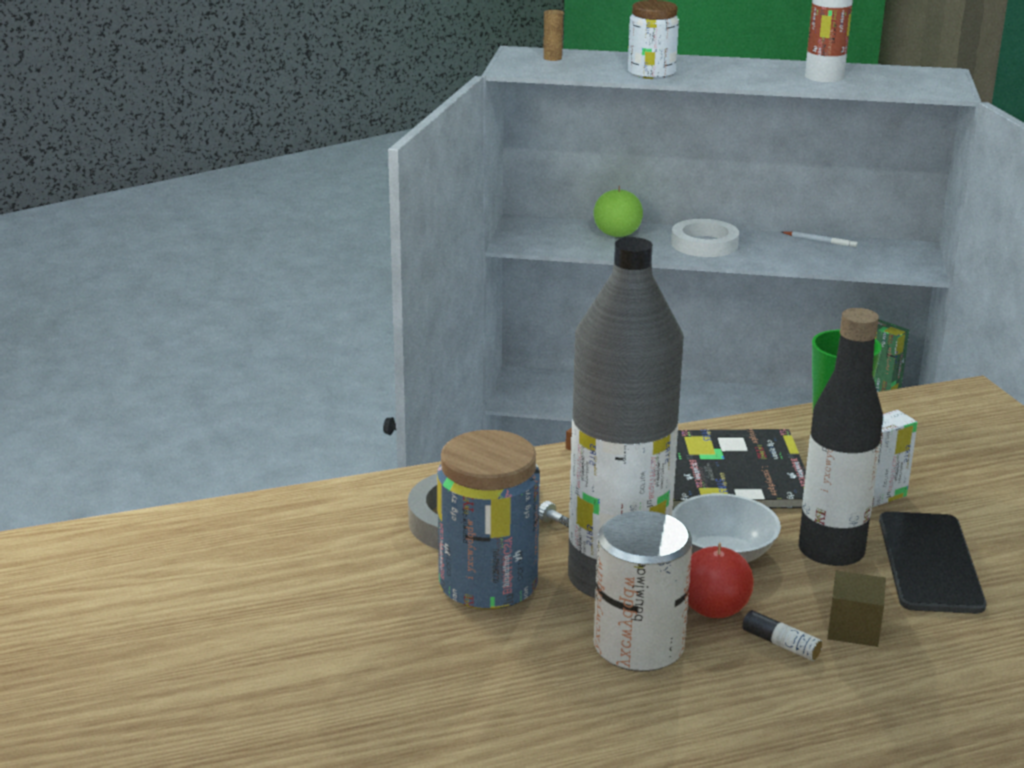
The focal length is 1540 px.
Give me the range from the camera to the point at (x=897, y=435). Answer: about 1.43 metres
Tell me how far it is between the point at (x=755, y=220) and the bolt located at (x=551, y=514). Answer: about 1.32 metres
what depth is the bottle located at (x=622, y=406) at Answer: about 1.23 metres
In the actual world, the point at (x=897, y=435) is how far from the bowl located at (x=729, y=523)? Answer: about 0.18 metres
